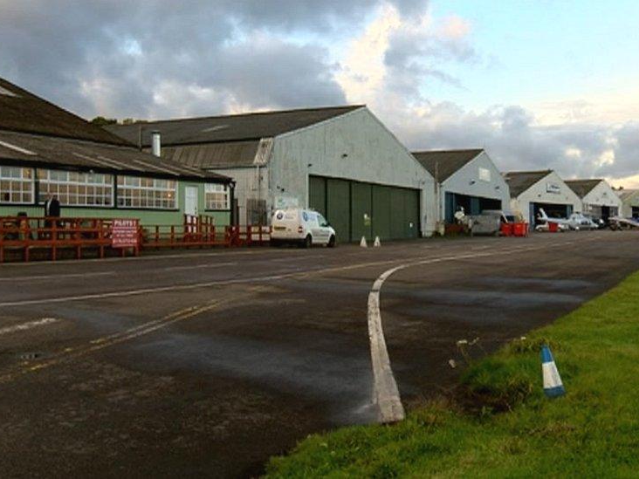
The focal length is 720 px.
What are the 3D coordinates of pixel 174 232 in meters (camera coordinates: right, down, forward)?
(-6.96, -0.33, 34.27)

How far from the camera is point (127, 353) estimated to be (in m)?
7.89

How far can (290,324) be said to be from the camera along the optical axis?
1026 centimetres

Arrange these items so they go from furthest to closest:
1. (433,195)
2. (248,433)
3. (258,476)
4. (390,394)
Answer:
(433,195) > (390,394) > (248,433) > (258,476)

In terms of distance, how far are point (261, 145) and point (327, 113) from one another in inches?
398

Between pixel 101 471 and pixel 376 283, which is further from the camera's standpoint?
pixel 376 283

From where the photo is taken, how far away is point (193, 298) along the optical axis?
42.5ft

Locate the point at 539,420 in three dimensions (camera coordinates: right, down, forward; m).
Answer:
(1.57, 1.29, 5.22)

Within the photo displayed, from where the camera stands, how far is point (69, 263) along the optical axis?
22.4 metres

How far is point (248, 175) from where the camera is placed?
144ft

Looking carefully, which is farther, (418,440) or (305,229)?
(305,229)

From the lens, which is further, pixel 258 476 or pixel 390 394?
pixel 390 394

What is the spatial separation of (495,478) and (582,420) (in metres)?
1.43

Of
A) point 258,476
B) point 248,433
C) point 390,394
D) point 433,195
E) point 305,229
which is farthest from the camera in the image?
point 433,195

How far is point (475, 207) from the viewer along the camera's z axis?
3060 inches

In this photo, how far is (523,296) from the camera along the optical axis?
14038 mm

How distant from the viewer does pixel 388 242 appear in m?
47.7

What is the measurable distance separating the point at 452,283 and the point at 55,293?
857 centimetres

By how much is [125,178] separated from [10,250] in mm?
10454

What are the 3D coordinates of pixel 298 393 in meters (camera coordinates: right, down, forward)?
(-0.19, 1.37, 6.45)

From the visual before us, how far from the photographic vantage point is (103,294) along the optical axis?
1346 cm

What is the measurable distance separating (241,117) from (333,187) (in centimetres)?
1145

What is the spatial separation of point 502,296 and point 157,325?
7.13 metres
